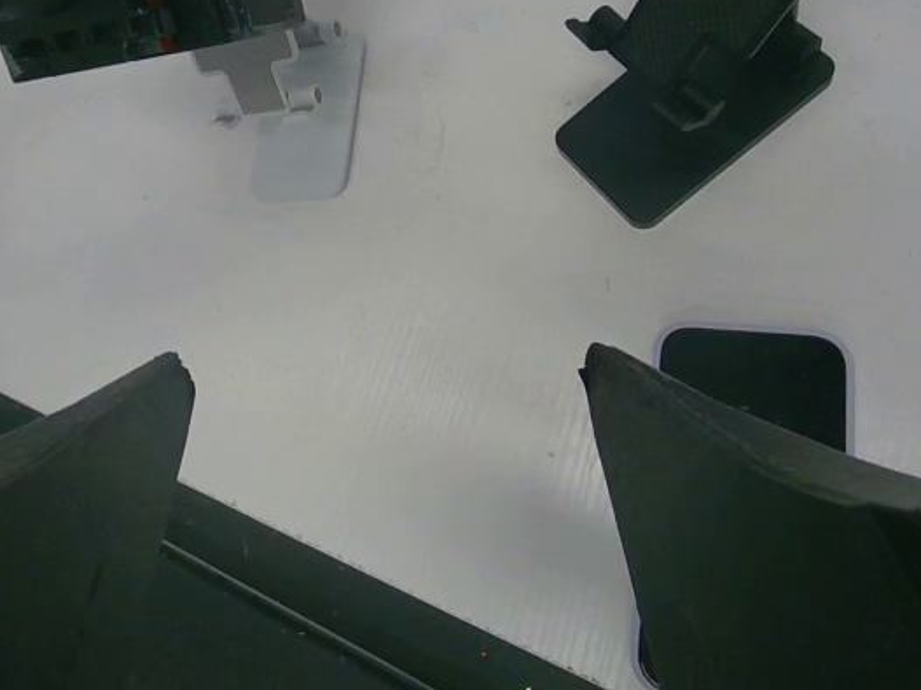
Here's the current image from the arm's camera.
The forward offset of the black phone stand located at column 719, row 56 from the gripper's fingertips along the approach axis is 0.146 m.
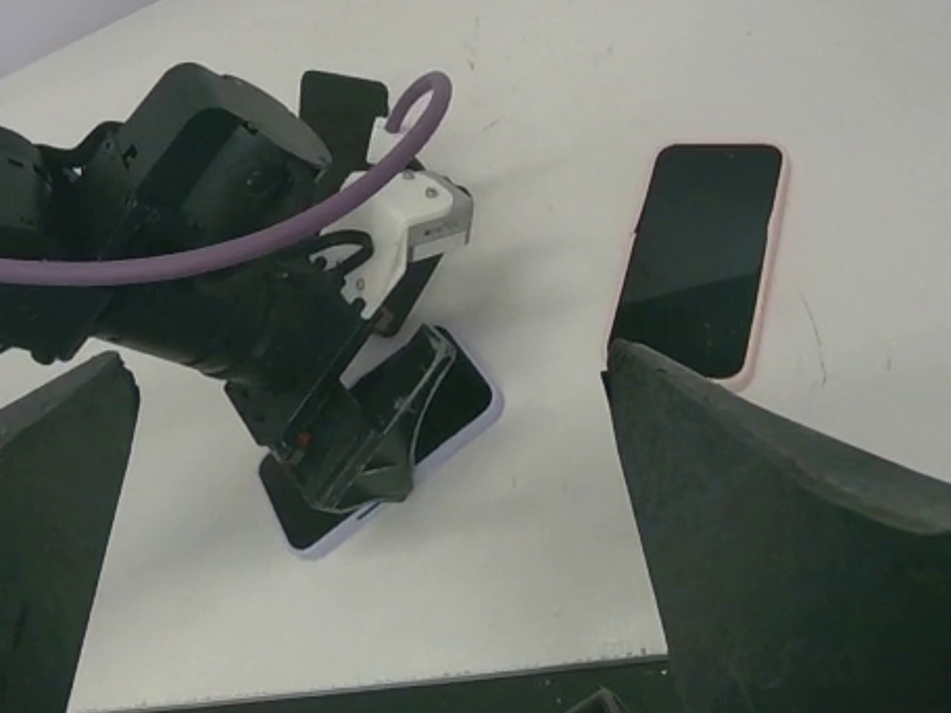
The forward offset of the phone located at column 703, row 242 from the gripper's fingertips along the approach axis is 0.209 m.
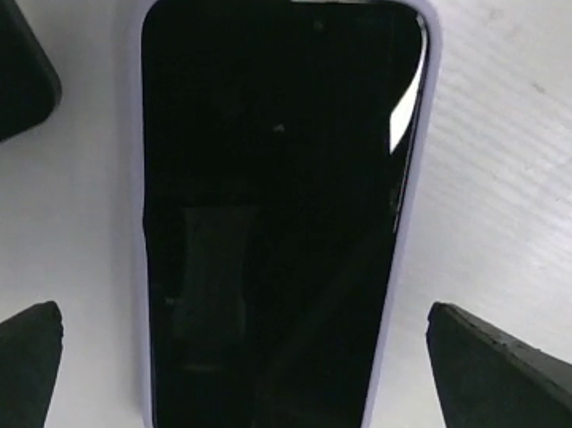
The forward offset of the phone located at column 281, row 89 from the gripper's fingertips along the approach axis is 0.048 m.
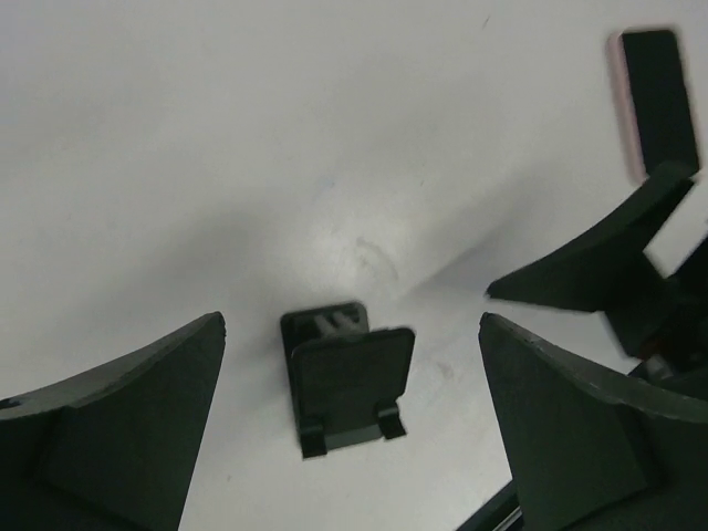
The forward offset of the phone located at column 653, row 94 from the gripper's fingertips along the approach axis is 0.316 m.
